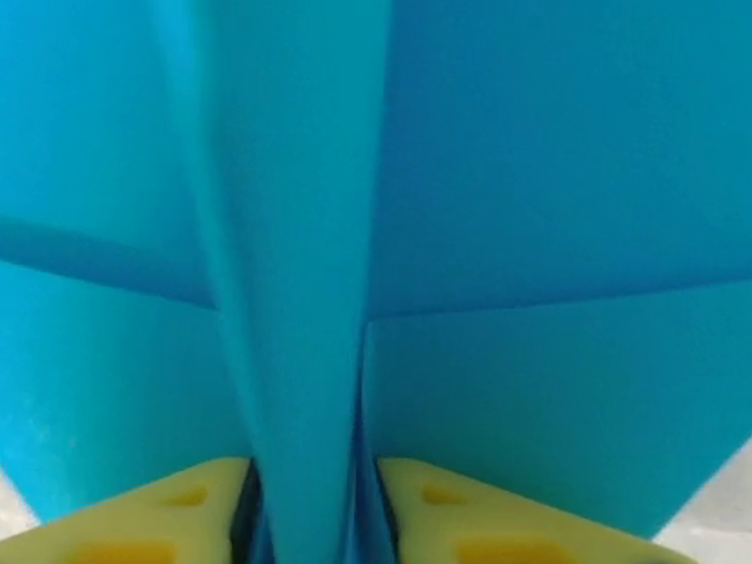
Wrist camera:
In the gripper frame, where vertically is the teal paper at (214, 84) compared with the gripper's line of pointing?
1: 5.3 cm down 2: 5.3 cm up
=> 2
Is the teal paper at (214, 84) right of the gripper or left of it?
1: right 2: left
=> 2
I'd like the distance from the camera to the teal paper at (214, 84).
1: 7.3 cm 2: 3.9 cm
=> 1
